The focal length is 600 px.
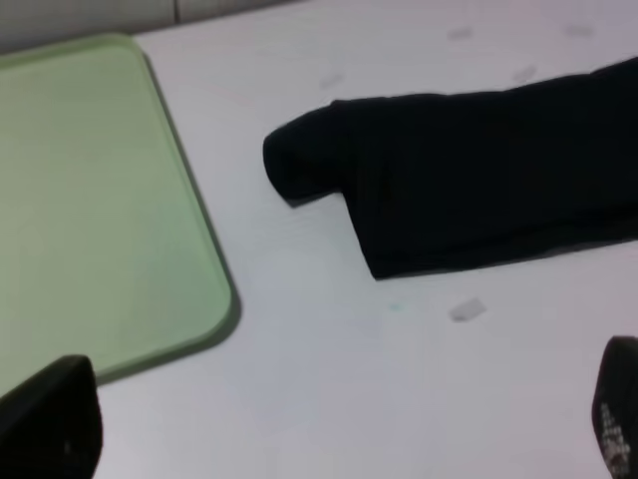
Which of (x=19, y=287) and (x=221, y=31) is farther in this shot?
(x=221, y=31)

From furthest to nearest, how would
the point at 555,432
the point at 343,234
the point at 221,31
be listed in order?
the point at 221,31 → the point at 343,234 → the point at 555,432

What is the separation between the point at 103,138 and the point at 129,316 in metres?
0.194

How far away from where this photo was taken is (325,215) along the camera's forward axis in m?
0.506

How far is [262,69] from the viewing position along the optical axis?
62.3 centimetres

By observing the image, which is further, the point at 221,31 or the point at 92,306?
the point at 221,31

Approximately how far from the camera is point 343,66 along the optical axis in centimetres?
62.5

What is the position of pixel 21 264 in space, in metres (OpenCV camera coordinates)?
(-0.228, 0.022, 0.471)

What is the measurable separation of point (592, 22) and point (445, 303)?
0.415 m

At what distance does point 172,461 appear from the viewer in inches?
15.12

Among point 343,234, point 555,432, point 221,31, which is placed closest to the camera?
point 555,432

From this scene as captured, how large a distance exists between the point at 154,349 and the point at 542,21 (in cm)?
54.2

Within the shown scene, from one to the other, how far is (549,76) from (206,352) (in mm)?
438

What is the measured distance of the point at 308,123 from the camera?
0.503m

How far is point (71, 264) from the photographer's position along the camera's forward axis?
0.471 m

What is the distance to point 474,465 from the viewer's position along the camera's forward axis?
38.4 cm

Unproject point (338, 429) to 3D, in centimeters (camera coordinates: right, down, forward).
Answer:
(1.3, 12.6, 39.7)

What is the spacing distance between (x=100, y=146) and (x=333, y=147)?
0.704 ft

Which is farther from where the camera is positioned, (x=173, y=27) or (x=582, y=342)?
(x=173, y=27)

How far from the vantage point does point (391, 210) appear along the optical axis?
490 mm

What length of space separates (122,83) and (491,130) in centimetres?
35.9

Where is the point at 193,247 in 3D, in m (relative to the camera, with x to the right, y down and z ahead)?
(-0.099, 0.009, 0.482)

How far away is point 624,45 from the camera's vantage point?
2.130 feet
